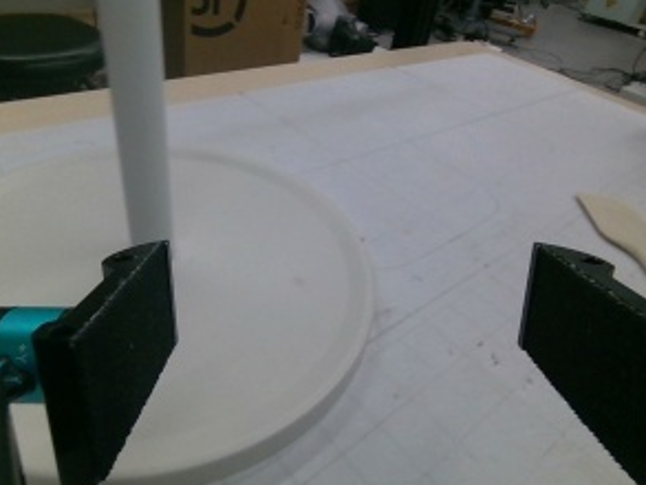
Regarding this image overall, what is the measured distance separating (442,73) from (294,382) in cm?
48.2

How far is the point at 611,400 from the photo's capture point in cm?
7.8

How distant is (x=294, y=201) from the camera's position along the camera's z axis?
0.277 meters

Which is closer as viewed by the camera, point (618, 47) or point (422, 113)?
point (422, 113)

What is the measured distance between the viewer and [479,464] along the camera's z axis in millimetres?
178

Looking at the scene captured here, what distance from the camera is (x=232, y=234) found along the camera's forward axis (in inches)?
9.57

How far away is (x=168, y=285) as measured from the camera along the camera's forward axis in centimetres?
9.9

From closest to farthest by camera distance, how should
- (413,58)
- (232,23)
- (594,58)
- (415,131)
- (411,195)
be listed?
(411,195) < (415,131) < (413,58) < (232,23) < (594,58)

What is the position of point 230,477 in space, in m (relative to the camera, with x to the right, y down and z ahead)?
(-0.031, 0.079, 0.157)

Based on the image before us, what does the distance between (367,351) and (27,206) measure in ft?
0.597

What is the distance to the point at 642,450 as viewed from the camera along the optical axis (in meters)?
0.072

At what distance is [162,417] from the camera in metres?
0.159

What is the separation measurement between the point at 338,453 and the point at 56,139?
0.882 ft

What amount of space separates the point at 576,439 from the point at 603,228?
18.8 cm

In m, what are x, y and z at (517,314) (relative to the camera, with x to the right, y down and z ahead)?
(0.099, 0.037, 0.249)

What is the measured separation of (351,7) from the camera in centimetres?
283.5

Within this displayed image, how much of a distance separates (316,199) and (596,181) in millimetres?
254

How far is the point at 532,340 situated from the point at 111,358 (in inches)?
3.27

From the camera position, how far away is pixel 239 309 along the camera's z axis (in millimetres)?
203

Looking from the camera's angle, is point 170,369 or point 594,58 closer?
point 170,369

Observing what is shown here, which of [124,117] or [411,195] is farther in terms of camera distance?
[411,195]

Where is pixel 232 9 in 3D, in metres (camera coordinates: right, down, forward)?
(-0.309, -0.792, 1.618)

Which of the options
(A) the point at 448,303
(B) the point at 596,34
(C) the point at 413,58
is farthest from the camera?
(B) the point at 596,34
